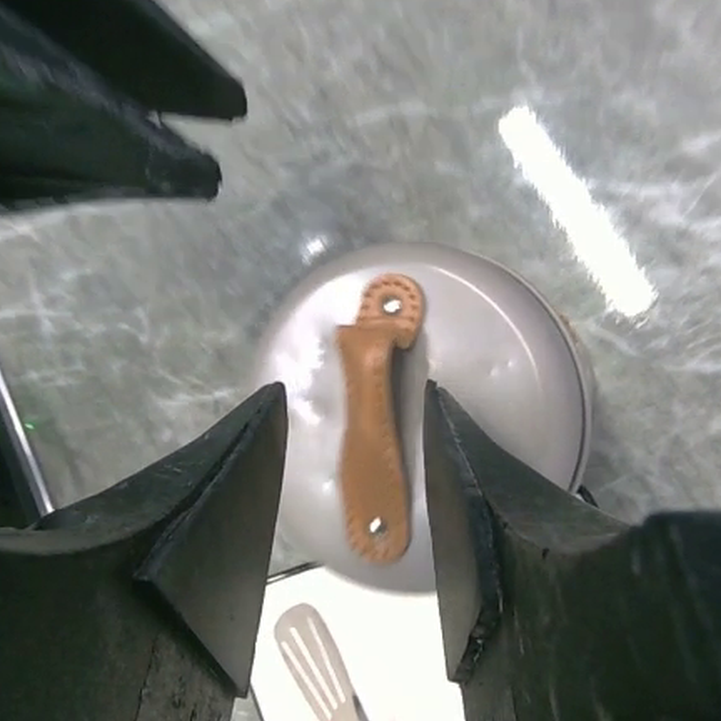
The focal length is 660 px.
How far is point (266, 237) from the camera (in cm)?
39.7
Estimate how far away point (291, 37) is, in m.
0.400
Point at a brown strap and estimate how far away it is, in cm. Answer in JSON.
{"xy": [374, 489], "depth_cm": 18.5}
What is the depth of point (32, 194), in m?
0.171
